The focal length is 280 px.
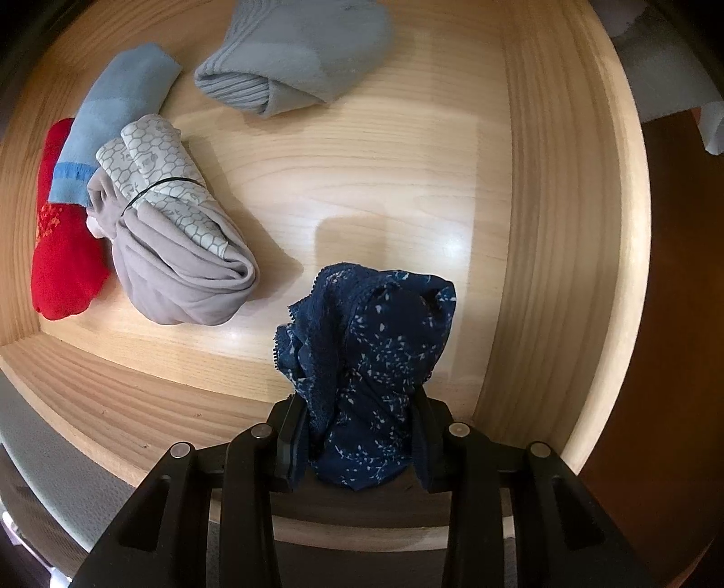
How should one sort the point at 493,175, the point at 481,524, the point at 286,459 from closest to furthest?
the point at 481,524 < the point at 286,459 < the point at 493,175

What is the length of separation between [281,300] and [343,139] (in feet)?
0.28

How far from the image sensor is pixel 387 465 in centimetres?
8.5

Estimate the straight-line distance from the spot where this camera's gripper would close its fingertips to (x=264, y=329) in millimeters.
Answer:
56

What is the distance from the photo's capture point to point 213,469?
6.0 centimetres

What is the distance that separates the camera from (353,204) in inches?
4.89

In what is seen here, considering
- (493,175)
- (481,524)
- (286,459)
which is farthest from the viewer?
(493,175)

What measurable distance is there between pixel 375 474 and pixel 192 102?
21.1 centimetres

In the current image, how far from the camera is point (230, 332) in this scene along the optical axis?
0.456ft

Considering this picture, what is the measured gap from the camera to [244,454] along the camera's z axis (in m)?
0.06

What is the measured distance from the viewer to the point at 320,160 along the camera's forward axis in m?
0.12

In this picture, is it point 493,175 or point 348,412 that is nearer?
point 348,412

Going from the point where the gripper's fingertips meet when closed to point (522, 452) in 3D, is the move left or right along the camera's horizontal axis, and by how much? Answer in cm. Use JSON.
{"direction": "right", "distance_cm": 4.9}

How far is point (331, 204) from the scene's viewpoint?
125mm

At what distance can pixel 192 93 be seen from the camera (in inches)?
4.28

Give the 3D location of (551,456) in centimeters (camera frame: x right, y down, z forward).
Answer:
(5.7, 4.4, 5.8)

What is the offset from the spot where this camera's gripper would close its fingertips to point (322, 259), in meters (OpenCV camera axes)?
(-0.018, -0.058, 0.001)

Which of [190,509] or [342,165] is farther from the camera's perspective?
[342,165]

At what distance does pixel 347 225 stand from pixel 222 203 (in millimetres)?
67

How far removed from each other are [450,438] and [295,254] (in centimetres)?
10.3

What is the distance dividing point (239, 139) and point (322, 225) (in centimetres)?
6.8

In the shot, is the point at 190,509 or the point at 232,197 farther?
the point at 232,197

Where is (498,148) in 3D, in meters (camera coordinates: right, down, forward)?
(0.073, -0.082, 0.115)

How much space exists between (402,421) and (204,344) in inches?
4.65

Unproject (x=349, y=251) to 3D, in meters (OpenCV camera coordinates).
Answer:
(-0.005, -0.025, 0.129)

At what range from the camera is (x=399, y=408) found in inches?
3.30
